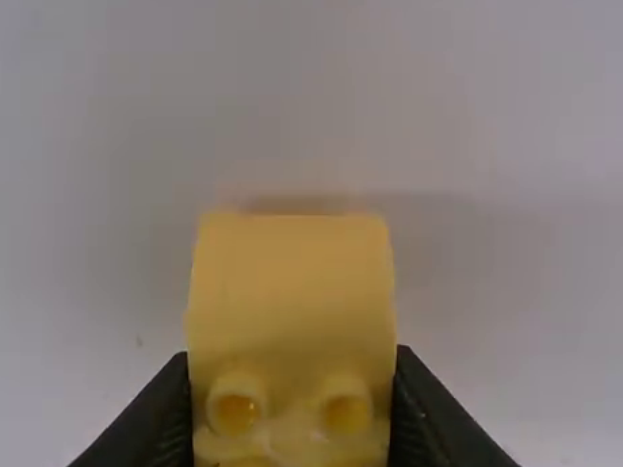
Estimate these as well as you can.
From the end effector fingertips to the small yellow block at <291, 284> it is 2.2 cm.
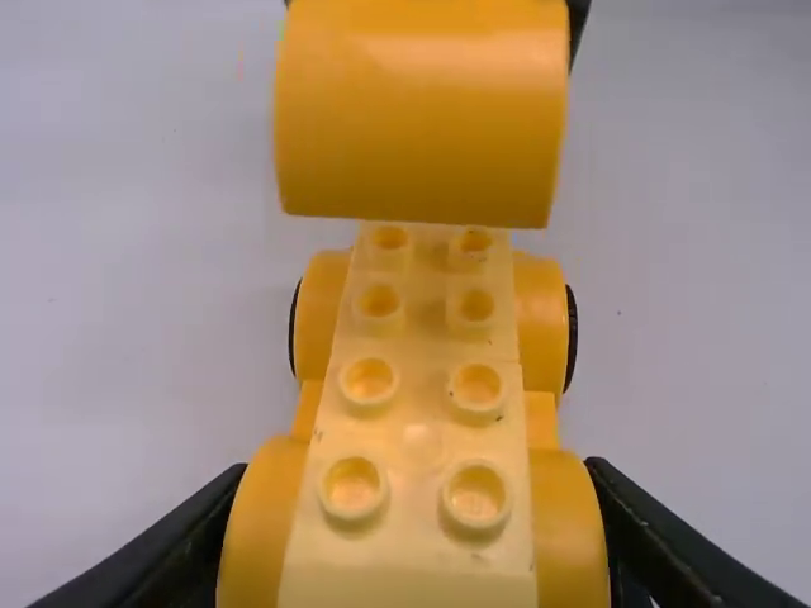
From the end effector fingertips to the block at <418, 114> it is 6.9 cm.
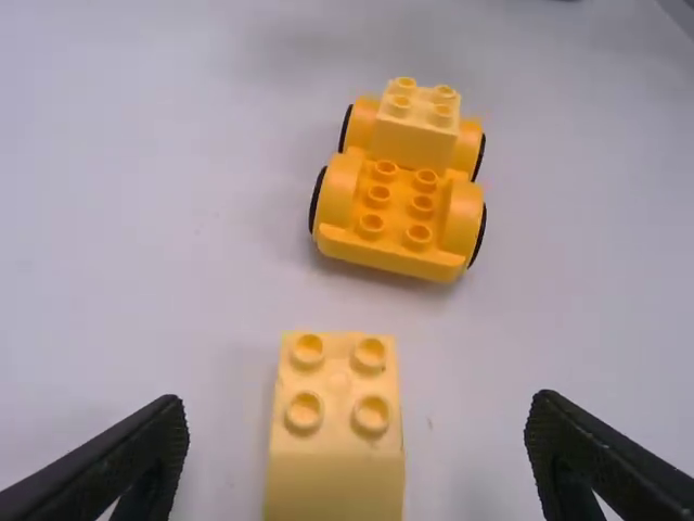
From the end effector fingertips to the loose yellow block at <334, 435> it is 1.1 cm.
